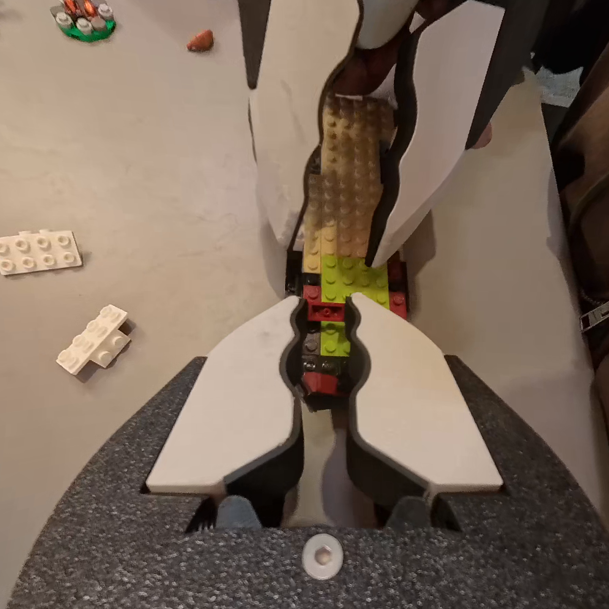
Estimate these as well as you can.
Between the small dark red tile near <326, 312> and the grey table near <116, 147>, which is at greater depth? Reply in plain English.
Given the small dark red tile near <326, 312> and the grey table near <116, 147>, the farther one from the lens is the grey table.
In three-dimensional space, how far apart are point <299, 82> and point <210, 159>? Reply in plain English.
Taking depth into account, point <299, 82> and point <210, 159> are 10.3 cm apart.
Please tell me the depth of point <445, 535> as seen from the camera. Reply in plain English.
The z-distance from the camera to point <445, 535> is 4.8 cm.
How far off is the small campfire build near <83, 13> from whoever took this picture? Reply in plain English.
The distance between the lens and the small campfire build near <83, 13> is 22.5 cm.
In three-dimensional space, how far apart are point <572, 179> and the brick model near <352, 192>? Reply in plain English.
As the crow flies, point <572, 179> to the brick model near <352, 192> is 16.8 cm.
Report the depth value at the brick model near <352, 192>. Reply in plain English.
Relative to the camera, the brick model near <352, 192> sits at a depth of 17.8 cm.
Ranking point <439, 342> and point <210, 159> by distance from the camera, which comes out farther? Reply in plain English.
In this photo, of point <439, 342> and point <210, 159>, the more distant one is point <210, 159>.
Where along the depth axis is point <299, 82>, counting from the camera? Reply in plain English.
The camera depth at point <299, 82> is 11.6 cm.
